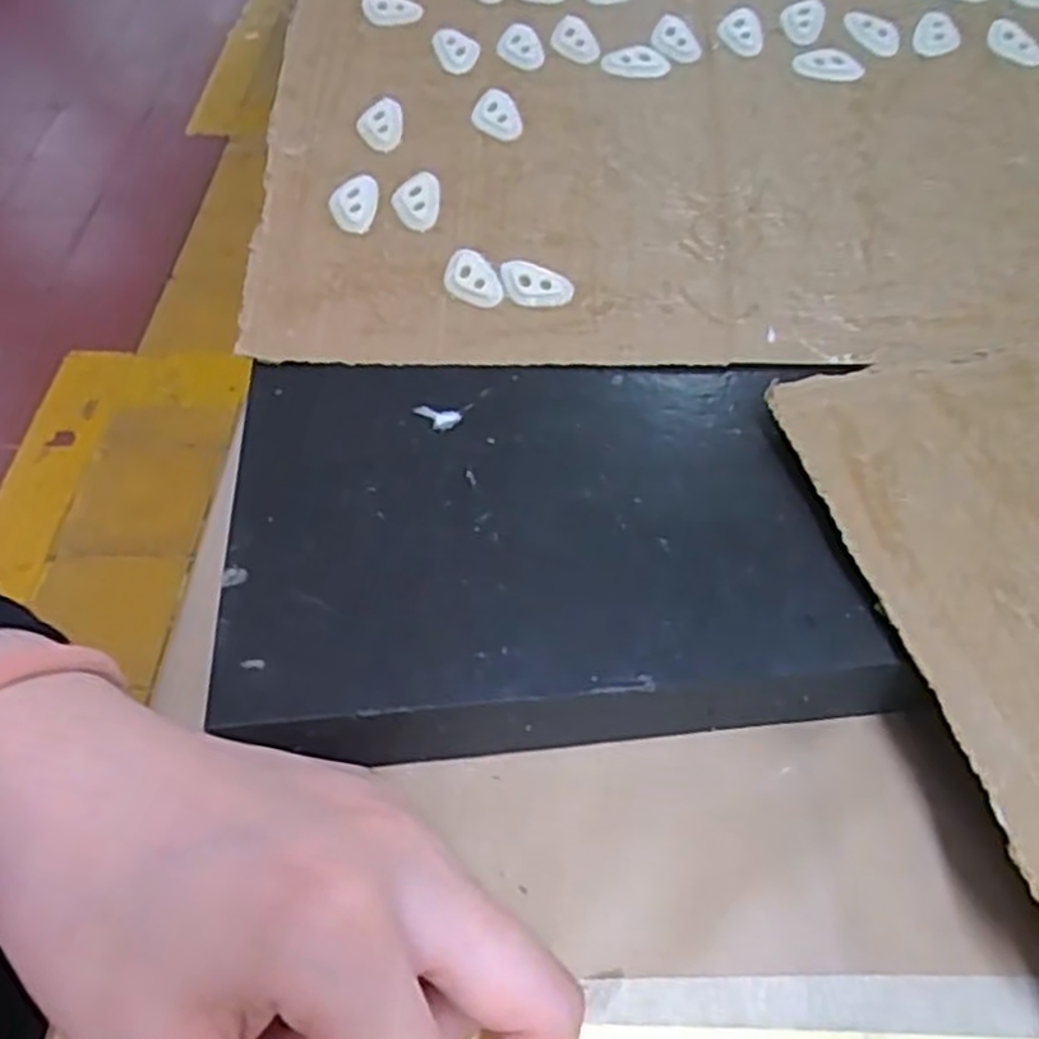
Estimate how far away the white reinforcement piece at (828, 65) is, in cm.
35.3
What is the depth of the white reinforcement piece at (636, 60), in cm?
35.8
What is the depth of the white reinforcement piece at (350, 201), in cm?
33.3
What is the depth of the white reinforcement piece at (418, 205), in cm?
33.3
